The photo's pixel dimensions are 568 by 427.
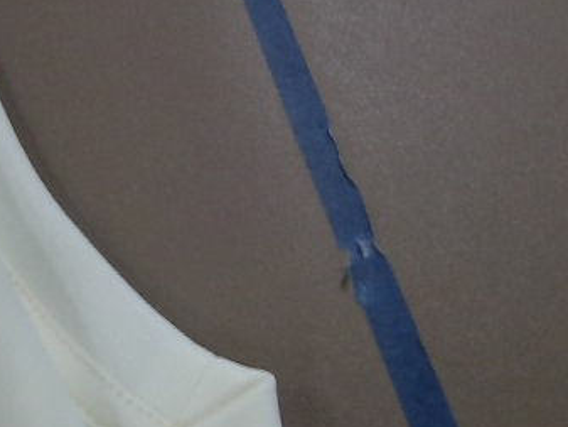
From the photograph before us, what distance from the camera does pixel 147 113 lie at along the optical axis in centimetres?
20.2

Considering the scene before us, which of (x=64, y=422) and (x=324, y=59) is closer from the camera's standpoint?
(x=64, y=422)

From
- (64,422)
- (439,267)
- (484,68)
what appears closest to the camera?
(64,422)

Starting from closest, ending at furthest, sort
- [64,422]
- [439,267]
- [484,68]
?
[64,422] → [439,267] → [484,68]

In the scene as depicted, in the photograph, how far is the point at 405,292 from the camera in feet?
0.604

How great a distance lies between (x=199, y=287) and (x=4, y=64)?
0.085m

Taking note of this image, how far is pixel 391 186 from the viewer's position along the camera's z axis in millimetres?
195

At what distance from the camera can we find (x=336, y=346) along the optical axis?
0.586ft

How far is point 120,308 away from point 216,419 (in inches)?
1.34

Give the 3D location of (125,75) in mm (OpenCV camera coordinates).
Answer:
(-43, -37, 207)

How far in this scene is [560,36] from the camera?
213 mm

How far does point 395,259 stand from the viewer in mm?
188

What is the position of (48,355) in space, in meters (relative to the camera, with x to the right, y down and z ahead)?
(-0.053, 0.032, 0.171)

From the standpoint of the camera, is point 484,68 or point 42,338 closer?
point 42,338

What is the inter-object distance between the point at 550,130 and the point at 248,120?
77 mm

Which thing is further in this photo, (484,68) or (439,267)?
(484,68)

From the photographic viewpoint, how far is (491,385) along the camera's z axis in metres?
0.176

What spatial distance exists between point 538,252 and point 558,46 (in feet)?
0.197

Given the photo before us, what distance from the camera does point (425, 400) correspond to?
0.174 m

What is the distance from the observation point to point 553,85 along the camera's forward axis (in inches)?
8.15

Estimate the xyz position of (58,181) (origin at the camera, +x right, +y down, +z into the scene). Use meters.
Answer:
(-0.057, -0.008, 0.194)

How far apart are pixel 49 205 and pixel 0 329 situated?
1.31 inches

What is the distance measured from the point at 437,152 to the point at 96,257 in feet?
0.290
